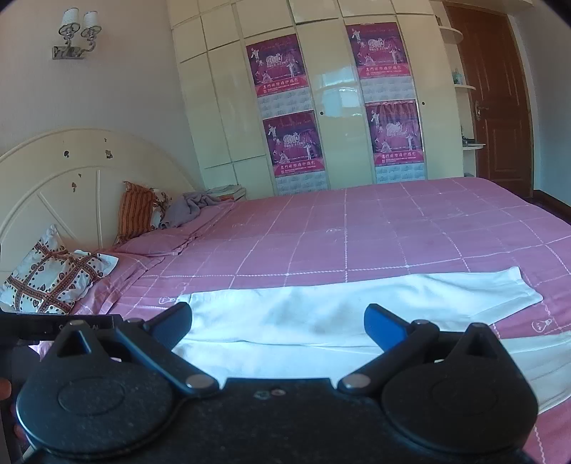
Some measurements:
[INFO] sensor-to-point (360, 54) distance: 1.5 m.
[INFO] point (461, 217) z-depth: 0.8 m.
[INFO] depth to point (184, 228): 1.3 m.
